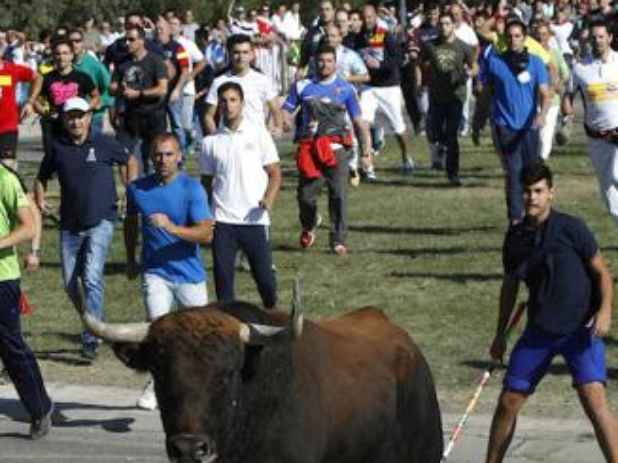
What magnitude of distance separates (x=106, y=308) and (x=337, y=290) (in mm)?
2050

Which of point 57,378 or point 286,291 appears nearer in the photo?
point 57,378

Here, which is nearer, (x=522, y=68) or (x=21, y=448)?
(x=21, y=448)

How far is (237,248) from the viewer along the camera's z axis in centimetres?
1571

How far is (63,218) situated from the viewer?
16024mm

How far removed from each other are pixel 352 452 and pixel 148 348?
1262 mm

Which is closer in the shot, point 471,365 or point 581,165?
point 471,365

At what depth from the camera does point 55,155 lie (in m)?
16.0

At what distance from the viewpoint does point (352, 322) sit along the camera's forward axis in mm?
9428

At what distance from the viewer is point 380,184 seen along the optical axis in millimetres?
26772

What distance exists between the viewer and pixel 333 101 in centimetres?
2054

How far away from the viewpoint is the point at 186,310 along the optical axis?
7.92 meters

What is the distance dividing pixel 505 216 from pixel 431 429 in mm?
13556

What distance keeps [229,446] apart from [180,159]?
22.2 feet

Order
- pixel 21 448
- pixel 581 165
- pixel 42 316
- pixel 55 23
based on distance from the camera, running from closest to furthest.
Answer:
pixel 21 448
pixel 42 316
pixel 581 165
pixel 55 23

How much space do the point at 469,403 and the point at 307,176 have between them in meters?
7.22

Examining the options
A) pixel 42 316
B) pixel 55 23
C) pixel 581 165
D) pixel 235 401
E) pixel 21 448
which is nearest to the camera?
pixel 235 401

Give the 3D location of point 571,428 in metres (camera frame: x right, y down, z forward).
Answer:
(1.69, 1.26, 13.86)

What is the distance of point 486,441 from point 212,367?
6215 millimetres

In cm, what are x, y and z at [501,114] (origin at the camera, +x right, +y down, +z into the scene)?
(185, -112, 2077)

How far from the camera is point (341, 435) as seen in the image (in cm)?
858

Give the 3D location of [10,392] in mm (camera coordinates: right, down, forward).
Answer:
(-2208, 1187, 15888)

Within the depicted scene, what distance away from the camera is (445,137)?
87.1ft
